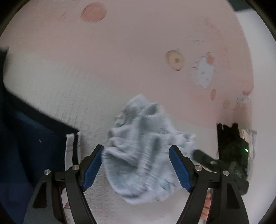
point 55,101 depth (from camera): 0.121 metres.
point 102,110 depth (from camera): 0.162 metres.
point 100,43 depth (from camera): 0.182 metres.
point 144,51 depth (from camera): 0.240 metres.
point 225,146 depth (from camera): 0.372 metres.
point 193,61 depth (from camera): 0.309 metres.
